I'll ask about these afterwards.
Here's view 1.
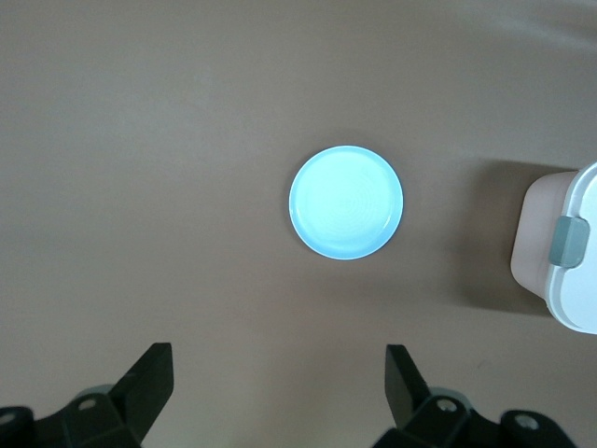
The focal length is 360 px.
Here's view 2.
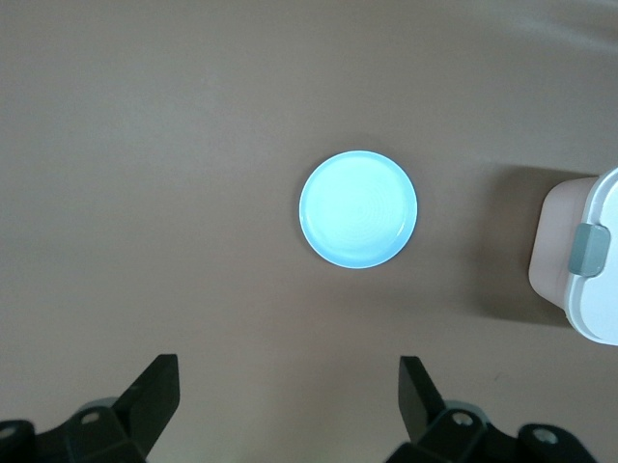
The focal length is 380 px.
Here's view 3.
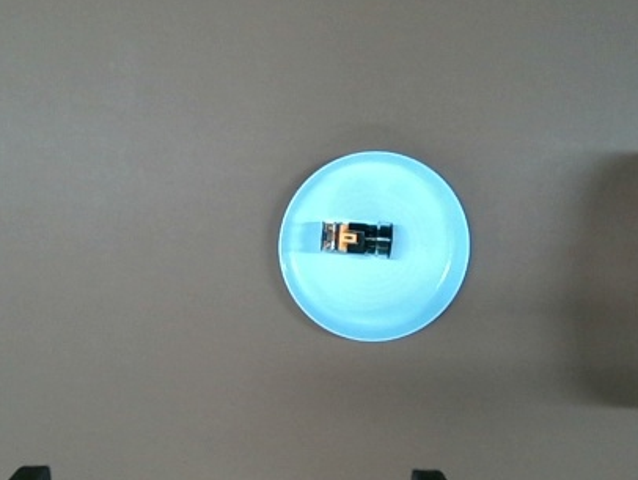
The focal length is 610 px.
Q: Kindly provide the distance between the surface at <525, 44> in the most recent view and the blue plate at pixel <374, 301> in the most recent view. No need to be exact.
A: 29 cm
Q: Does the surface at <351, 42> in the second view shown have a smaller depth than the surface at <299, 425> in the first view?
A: yes
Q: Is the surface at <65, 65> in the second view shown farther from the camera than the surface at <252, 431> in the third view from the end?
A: no
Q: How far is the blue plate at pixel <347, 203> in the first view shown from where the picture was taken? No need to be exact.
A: 60 cm
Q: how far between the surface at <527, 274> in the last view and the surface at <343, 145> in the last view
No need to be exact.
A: 23 cm
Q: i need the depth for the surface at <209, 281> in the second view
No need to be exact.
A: 62 cm
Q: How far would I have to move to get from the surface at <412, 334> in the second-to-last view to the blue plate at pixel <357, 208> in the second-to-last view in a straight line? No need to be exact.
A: 23 cm
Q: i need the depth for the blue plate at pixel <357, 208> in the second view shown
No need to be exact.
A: 60 cm
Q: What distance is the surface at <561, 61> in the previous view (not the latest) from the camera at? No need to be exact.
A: 58 cm
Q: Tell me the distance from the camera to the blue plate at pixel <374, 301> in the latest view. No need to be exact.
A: 62 cm
